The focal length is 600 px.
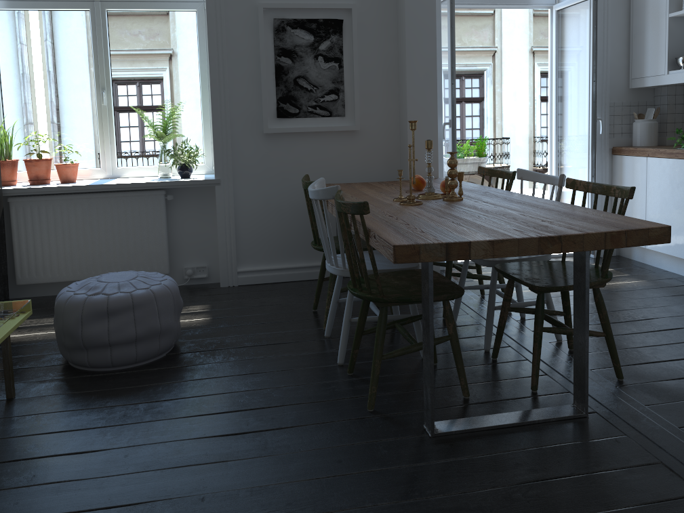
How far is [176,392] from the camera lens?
8.62ft

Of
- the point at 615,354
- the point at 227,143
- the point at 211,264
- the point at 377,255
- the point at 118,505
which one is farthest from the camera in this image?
the point at 211,264

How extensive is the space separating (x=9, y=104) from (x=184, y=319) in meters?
2.17

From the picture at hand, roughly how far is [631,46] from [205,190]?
3428mm

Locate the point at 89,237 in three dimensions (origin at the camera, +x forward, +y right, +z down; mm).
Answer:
(4077, -1718, -131)

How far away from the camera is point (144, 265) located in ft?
13.7

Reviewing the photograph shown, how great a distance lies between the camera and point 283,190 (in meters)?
4.23

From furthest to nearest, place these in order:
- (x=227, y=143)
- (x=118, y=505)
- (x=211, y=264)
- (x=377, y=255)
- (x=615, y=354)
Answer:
(x=211, y=264) → (x=227, y=143) → (x=377, y=255) → (x=615, y=354) → (x=118, y=505)

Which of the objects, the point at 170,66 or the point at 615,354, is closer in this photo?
the point at 615,354

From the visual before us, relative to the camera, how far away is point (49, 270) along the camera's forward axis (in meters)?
4.07

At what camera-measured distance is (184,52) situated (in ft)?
14.3

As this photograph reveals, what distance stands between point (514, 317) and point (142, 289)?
79.3 inches

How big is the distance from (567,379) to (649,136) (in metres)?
2.71

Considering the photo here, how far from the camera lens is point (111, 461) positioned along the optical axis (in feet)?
6.94

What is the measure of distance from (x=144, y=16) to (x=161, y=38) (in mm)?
198

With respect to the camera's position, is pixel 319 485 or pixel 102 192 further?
pixel 102 192

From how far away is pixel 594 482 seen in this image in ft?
6.26

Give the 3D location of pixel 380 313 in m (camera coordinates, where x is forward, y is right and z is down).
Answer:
(2.39, 0.15, 0.22)

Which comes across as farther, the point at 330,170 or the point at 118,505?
the point at 330,170

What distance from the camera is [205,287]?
427 centimetres

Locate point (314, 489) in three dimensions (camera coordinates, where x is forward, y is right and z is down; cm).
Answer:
(192, -9, 71)

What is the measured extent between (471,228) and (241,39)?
2.52 m

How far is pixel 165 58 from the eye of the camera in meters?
4.35
